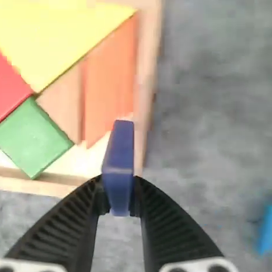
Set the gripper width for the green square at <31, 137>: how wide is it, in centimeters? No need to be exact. 3
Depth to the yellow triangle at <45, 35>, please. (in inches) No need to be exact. 5
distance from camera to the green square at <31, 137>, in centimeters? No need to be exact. 15
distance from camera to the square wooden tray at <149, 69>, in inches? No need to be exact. 6
